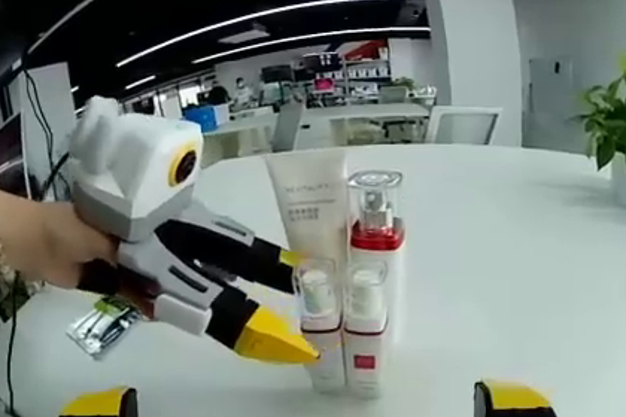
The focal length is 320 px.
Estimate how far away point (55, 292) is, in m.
0.463
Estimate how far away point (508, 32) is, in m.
1.666
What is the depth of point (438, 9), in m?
1.798
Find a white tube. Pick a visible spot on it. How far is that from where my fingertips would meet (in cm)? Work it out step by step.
Where the fingertips would meet: pixel (331, 379), depth ≈ 12.8 cm
White tube: pixel (310, 176), depth ≈ 22.3 cm
Ahead = object depth - fingertip depth = 22.3 - 12.8 = 9.5 cm
Right of the fingertips ≈ -0.7 cm
Down from the fingertips ≈ -11.0 cm
Straight-line distance = √(ahead² + right² + down²) = √(9.5² + (-0.7)² + (-11.0)²) = 14.6 cm
